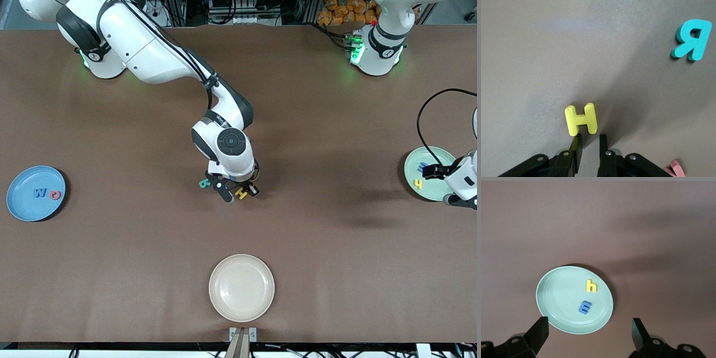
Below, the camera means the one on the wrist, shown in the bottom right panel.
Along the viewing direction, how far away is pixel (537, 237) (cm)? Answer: It's roughly 33.8 centimeters from the lens.
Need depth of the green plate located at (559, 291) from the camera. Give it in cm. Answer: Its depth is about 37.9 centimeters.
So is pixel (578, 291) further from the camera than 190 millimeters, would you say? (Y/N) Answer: Y.
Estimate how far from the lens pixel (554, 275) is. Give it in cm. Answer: Depth: 35.8 centimeters.
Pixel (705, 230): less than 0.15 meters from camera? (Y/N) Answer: N.
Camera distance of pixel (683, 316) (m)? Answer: About 0.368 meters.
